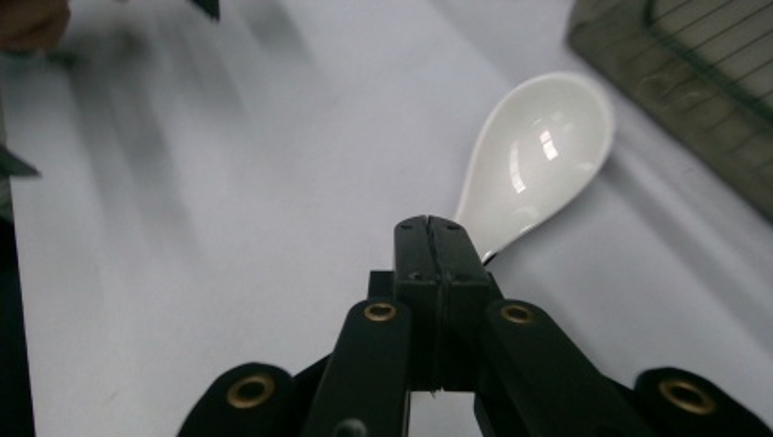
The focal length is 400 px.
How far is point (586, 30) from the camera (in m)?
0.153
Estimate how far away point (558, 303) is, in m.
0.132
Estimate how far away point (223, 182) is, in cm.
17.7
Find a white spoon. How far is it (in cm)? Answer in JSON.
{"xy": [536, 164], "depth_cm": 13.7}
